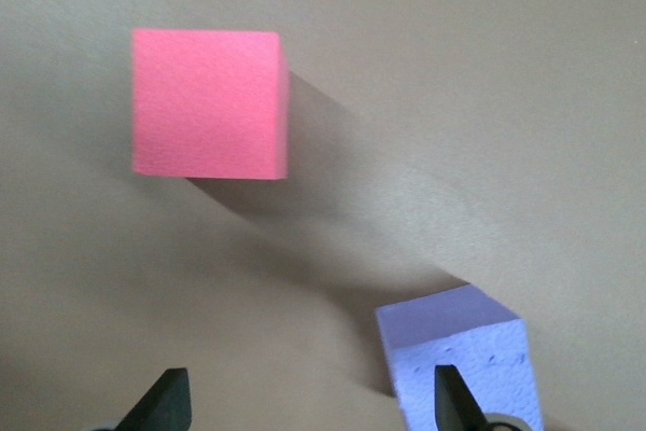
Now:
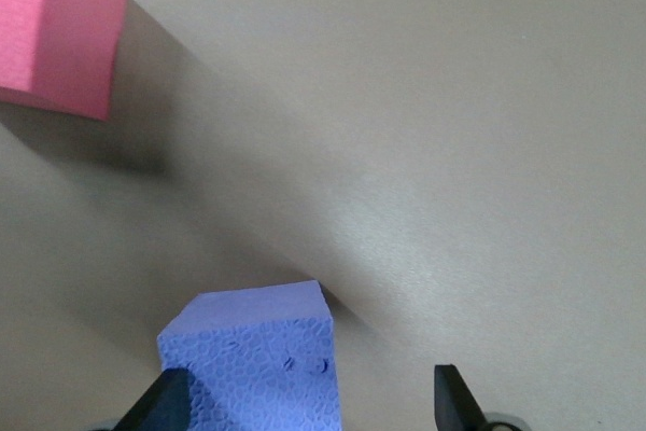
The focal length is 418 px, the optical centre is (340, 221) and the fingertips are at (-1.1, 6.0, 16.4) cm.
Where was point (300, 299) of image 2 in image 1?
[479, 304]
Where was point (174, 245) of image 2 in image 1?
[348, 268]
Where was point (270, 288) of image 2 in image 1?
[436, 296]
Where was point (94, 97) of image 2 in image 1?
[284, 163]
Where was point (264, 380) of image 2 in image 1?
[475, 375]
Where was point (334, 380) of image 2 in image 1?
[530, 369]
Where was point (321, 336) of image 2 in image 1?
[517, 335]
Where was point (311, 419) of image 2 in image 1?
[514, 401]
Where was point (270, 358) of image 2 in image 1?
[479, 358]
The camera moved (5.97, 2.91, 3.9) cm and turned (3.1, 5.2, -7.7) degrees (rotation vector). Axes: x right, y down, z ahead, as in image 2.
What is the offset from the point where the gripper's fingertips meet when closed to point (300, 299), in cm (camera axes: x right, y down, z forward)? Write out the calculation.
Match in image 1: (479, 304)
Lens distortion: small
Without the rotation = (479, 304) rotated by (-3.1, -5.2, 7.7) degrees = (426, 341)
Parallax in x = 426 − 300 = 126 px
Pixels from centre = 426 − 340 = 86 px
Depth = (focal length × move right − pixels from centre × move ahead) ÷ parallax = (418 × 5.97 − 86 × 3.9) ÷ 126 = (2495.46 − 335.4) ÷ 126 = 2160.06 ÷ 126 = 17.1 cm
Right of the camera = (x − centre x) × depth ÷ focal length = (300 − 340) × 17.1 ÷ 418 = -1.6 cm
Down from the camera = (y − centre y) × depth ÷ focal length = (299 − 221) × 17.1 ÷ 418 = 3.2 cm
Offset = (right, down, depth) − fingertips = (-1.6, 3.2, 17.1) − (-1.1, 6.0, 16.4) = (-0.5, -2.8, 0.7) cm
Between the fingers? no
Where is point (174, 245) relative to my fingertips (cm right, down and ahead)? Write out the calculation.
Match in image 1: (348, 268)
Lens distortion: small
Without the rotation = (348, 268) rotated by (-3.1, -5.2, 7.7) degrees = (302, 289)
Parallax in x = 302 − 174 = 128 px
Pixels from centre = 302 − 340 = -38 px
Depth = (focal length × move right − pixels from centre × move ahead) ÷ parallax = (418 × 5.97 − (-38) × 3.9) ÷ 128 = (2495.46 − (-148.2)) ÷ 128 = 2643.66 ÷ 128 = 20.7 cm
Right of the camera = (x − centre x) × depth ÷ focal length = (174 − 340) × 20.7 ÷ 418 = -8.2 cm
Down from the camera = (y − centre y) × depth ÷ focal length = (245 − 221) × 20.7 ÷ 418 = 1.2 cm
Offset = (right, down, depth) − fingertips = (-8.2, 1.2, 20.7) − (-1.1, 6.0, 16.4) = (-7.1, -4.8, 4.3) cm
Between the fingers? no
